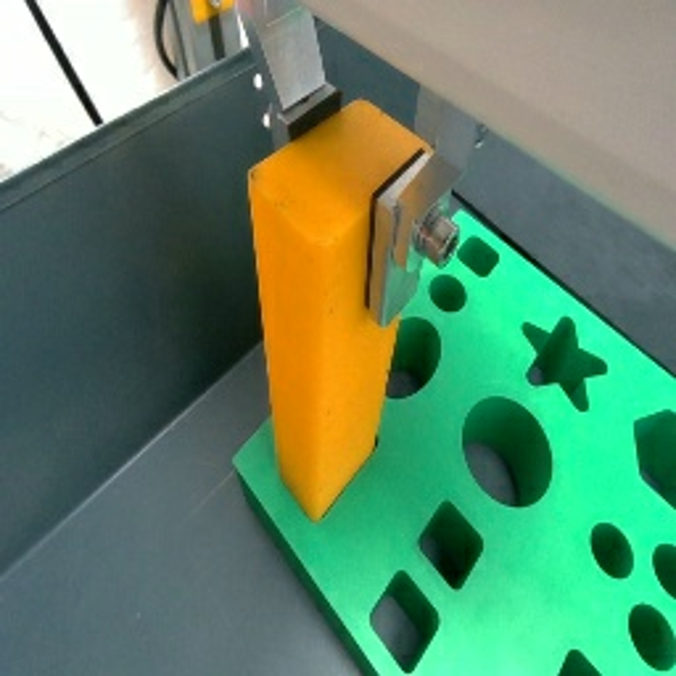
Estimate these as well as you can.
Q: the depth at the board seen at (598, 455)?
[A] 241mm
[B] 547mm
[C] 823mm
[D] 363mm
A: [A]
Q: Would the surface at (141, 286) be farther from the viewpoint than the surface at (397, 555)?
[A] Yes
[B] No
A: [A]
Q: Looking at this photo, what's the depth of the surface at (25, 497)?
[A] 123mm
[B] 247mm
[C] 497mm
[D] 999mm
A: [B]
Q: What's the length of the vector from the board seen at (598, 455) to the surface at (278, 421)?
[A] 190mm
[B] 102mm
[C] 55mm
[D] 29mm
A: [A]
Q: Judging from the image, how far is the surface at (141, 286) from the surface at (33, 397)?
[A] 75mm
[B] 145mm
A: [A]
Q: Depth reading at the surface at (278, 421)?
[A] 196mm
[B] 92mm
[C] 63mm
[D] 135mm
A: [A]
Q: Distance, the surface at (25, 497) to the surface at (397, 555)?
[A] 529mm
[B] 223mm
[C] 343mm
A: [B]
Q: Say the depth of the surface at (33, 397).
[A] 424mm
[B] 231mm
[C] 777mm
A: [B]
